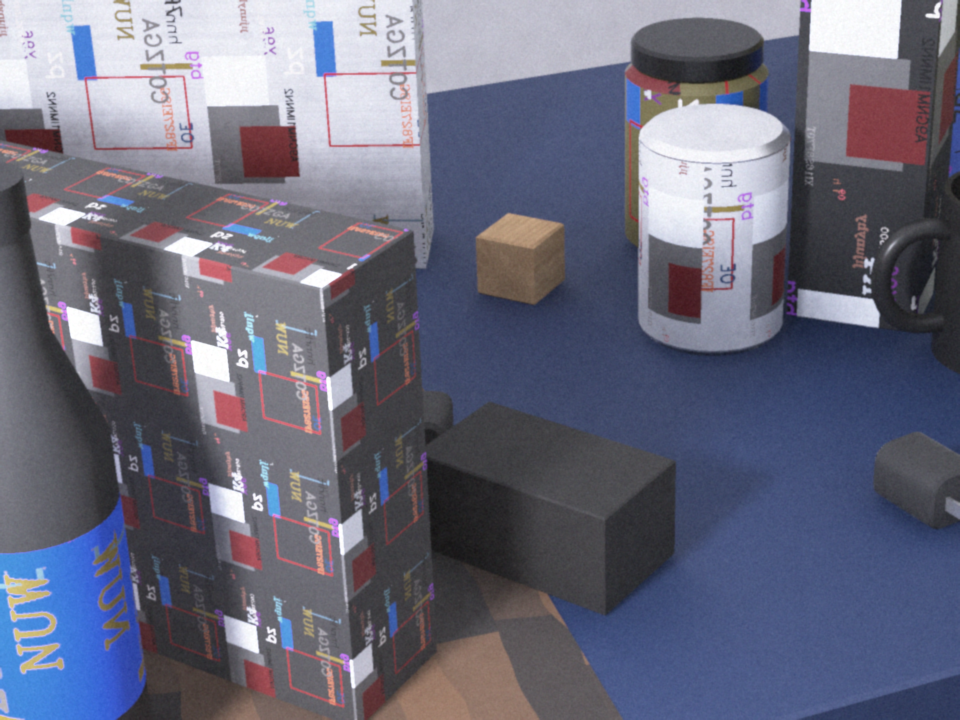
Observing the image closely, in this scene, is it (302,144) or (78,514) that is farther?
(302,144)

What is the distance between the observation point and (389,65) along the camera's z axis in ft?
3.30

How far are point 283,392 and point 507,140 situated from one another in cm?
61.3

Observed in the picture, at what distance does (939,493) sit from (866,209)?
203mm

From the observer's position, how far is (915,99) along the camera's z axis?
0.92 m

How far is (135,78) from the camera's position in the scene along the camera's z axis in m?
1.02

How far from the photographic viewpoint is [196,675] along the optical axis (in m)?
0.73

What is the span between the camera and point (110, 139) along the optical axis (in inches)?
40.74

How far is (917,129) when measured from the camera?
0.92 meters

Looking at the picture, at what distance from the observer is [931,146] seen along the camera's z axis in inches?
36.60

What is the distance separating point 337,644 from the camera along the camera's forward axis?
0.69 metres

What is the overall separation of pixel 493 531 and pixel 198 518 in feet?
0.44

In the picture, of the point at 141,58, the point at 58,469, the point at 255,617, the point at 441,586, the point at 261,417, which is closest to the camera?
the point at 58,469

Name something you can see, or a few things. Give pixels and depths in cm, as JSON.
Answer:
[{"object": "can", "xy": [712, 228], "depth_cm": 91.9}, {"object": "cube", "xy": [520, 258], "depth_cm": 100.4}]

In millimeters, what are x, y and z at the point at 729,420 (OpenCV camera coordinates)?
(118, 29, 897)

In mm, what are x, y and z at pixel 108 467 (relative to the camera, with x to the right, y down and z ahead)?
(-121, 35, 617)

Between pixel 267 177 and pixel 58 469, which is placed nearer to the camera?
pixel 58 469

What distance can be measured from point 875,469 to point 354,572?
264mm
